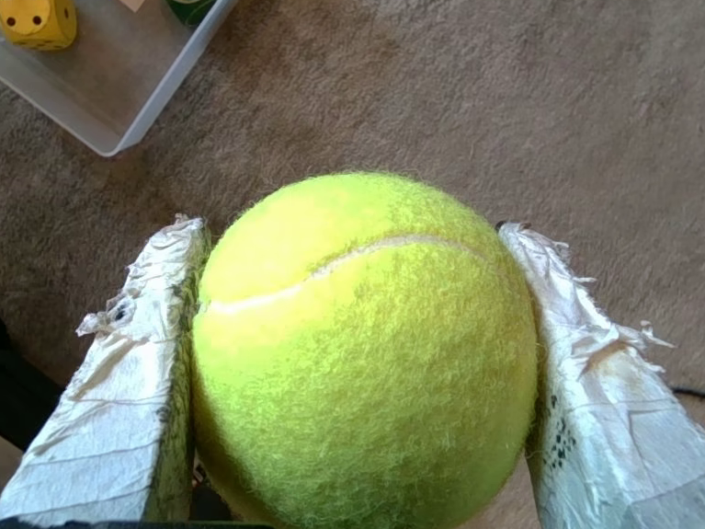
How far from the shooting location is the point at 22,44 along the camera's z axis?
0.495 meters

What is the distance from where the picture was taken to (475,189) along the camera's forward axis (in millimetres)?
571

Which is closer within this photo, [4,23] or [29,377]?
[29,377]

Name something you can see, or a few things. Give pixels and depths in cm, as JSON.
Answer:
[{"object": "box", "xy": [106, 98], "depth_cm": 53.6}]

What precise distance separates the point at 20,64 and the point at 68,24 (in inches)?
2.69

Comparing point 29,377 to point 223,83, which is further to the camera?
point 223,83

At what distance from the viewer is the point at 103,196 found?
55.0 centimetres

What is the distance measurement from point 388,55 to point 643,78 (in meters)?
0.235

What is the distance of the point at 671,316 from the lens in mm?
605

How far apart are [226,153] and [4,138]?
8.37 inches

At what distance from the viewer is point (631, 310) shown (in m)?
0.601

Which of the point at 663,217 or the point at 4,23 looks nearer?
the point at 4,23

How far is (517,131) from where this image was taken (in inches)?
22.28

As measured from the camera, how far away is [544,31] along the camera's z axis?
0.555m

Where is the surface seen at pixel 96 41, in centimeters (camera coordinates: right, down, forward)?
(-23.7, -20.4, 52.8)

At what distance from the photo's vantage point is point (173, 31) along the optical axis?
532mm

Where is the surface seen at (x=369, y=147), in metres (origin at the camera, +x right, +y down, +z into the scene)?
(0.014, -0.109, 0.560)

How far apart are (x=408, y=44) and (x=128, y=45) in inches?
10.11
